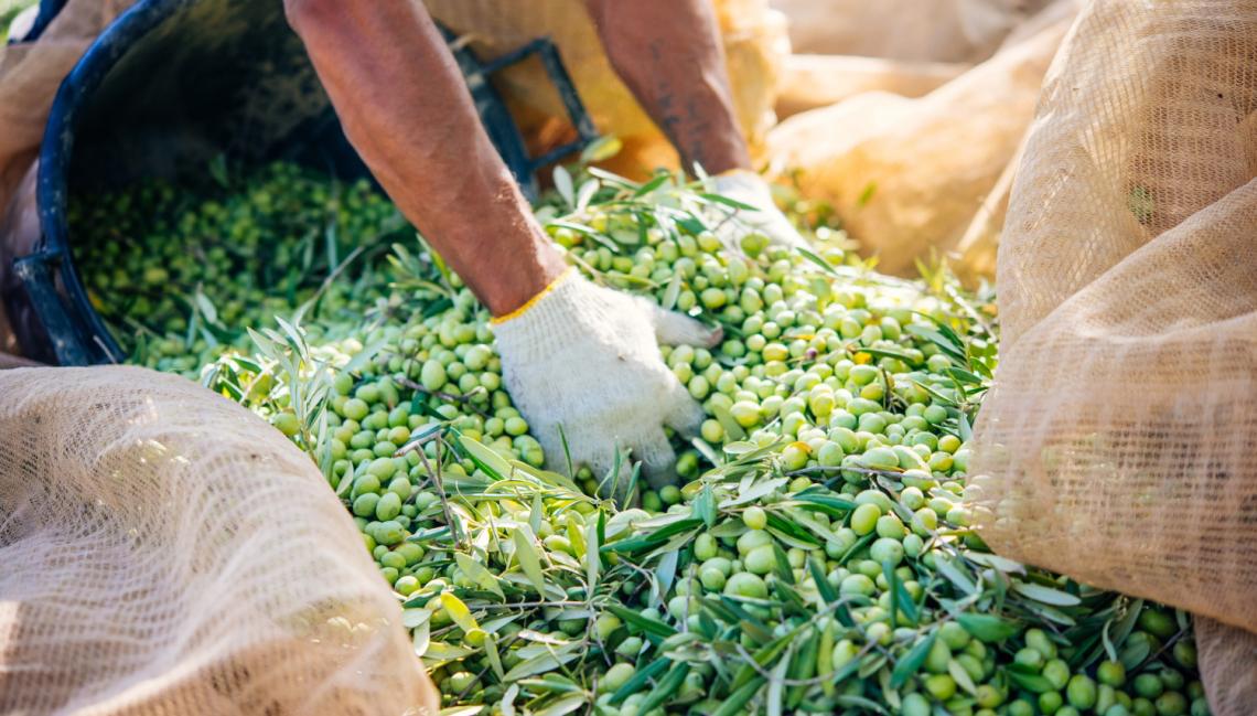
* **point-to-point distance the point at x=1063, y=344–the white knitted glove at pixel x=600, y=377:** 11.4 in
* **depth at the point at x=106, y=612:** 18.8 in
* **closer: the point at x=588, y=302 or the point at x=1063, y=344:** the point at x=1063, y=344
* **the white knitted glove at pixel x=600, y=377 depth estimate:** 25.3 in
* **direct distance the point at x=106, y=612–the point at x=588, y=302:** 13.2 in
